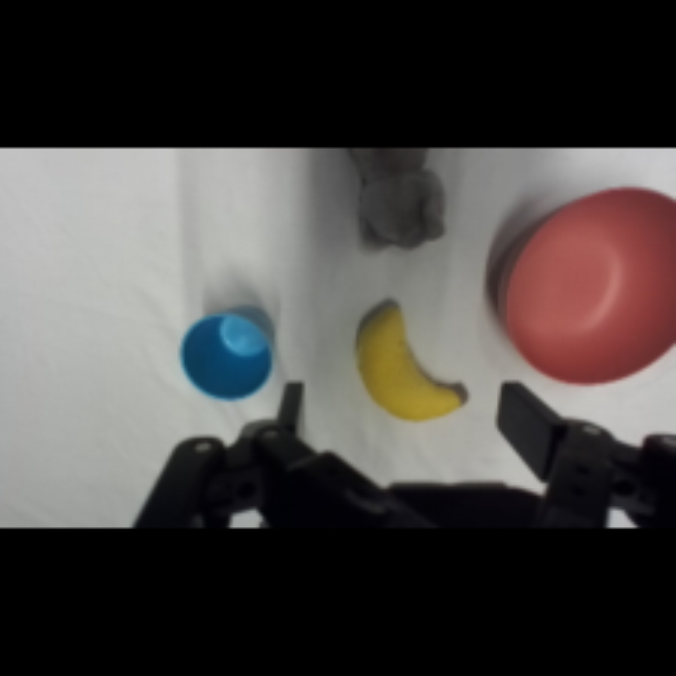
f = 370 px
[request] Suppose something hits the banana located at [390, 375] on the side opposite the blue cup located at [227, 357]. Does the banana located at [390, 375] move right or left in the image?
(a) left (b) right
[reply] a
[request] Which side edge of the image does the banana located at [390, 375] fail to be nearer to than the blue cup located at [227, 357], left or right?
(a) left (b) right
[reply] a
